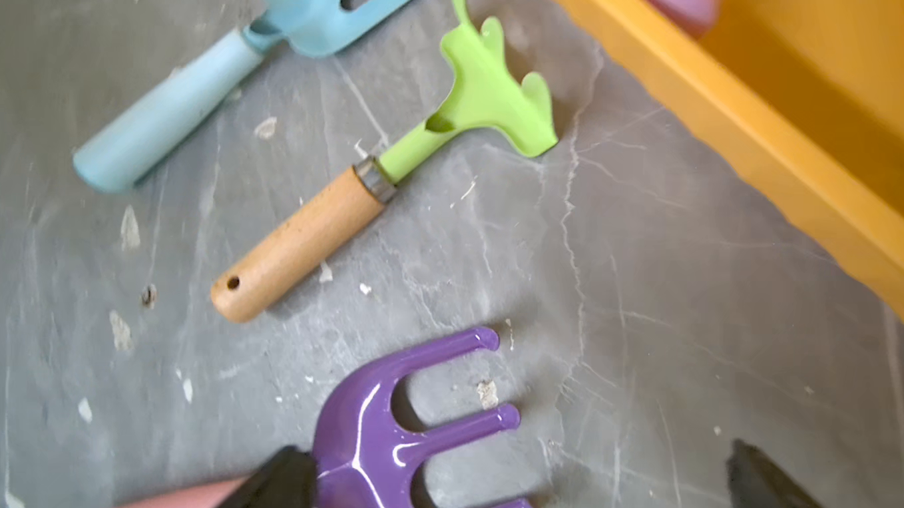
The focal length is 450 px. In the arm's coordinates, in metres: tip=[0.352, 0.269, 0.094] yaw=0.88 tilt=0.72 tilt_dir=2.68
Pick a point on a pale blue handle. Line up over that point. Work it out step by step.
Pale blue handle: pixel (120, 154)
Spot straight below the gripper: (548, 405)
Gap right in the picture ≈ -0.216 m
Gap up in the picture ≈ 0.106 m
Picture right, in the arm's axes = (cos(yaw), sin(yaw)) = (cos(0.88), sin(0.88)) = (0.637, 0.771)
Picture up, in the arm's axes = (-sin(yaw), cos(yaw)) = (-0.771, 0.637)
Move = gap right · picture right + gap up · picture up = -0.216 · (0.637, 0.771) + 0.106 · (-0.771, 0.637) = (-0.219, -0.099) m
Goal = tip + move = (0.352, 0.269) + (-0.219, -0.099) = (0.133, 0.170) m
Distance to move = √((-0.219)² + (-0.099)²) = 0.240 m
Lined up before the move (within 0.02 m)? 0.240 ≥ 0.02, so no
